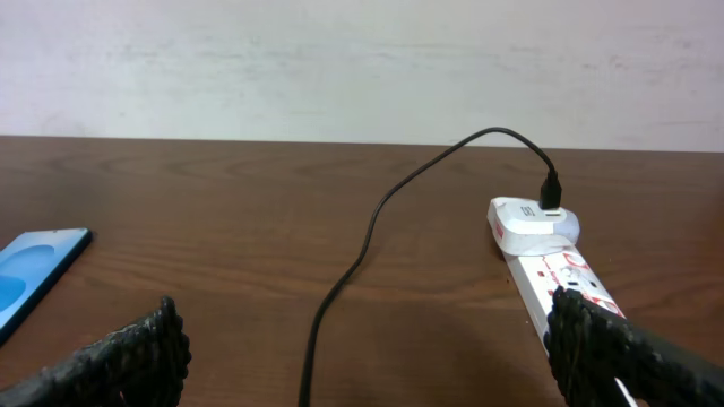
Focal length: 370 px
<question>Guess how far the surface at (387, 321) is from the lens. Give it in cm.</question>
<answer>29.8</answer>
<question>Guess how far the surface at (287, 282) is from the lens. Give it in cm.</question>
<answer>33.7</answer>
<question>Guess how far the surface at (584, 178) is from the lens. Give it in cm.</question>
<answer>51.3</answer>
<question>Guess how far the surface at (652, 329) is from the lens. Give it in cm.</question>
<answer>29.0</answer>
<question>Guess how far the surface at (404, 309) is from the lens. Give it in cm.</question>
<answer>31.0</answer>
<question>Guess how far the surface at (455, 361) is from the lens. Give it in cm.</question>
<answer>26.7</answer>
